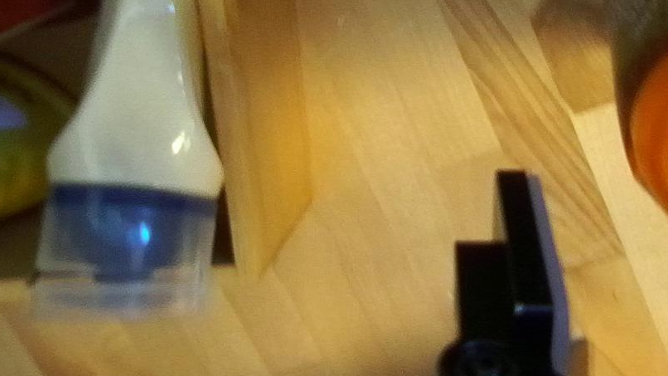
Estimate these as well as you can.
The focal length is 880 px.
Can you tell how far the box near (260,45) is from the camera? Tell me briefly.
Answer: Roughly 11.5 inches from the viewpoint.
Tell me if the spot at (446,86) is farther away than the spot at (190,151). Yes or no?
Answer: Yes
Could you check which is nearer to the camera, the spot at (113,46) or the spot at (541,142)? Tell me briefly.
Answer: Should be the spot at (113,46).
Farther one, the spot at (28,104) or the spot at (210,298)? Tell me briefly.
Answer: Farther: the spot at (210,298)
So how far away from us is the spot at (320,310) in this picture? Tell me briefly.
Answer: Somewhere near 15.0 inches.
